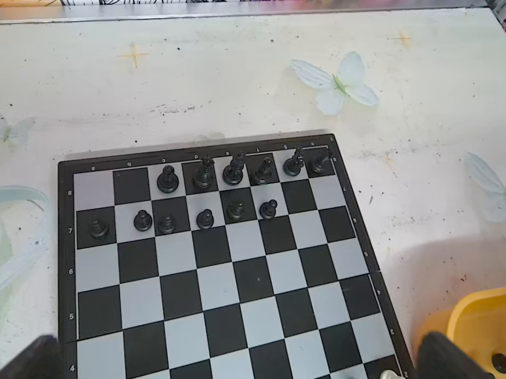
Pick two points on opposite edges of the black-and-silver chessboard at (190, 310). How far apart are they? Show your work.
True size ≈ 28.5 cm
Edge pixels: (60, 311), (392, 310)
Size in the image = √((392 − 60)² + (311 − 310)²) = 332 px
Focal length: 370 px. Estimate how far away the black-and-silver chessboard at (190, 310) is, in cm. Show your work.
Depth = focal length × true size / size in the image = 370 × 28.5 / 332 = 31.8 cm
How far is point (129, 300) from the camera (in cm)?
29.6
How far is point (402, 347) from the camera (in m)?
0.324
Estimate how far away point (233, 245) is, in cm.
33.3
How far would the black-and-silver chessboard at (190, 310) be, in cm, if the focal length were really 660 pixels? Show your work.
Depth = focal length × true size / size in the image = 660 × 28.5 / 332 = 56.7 cm
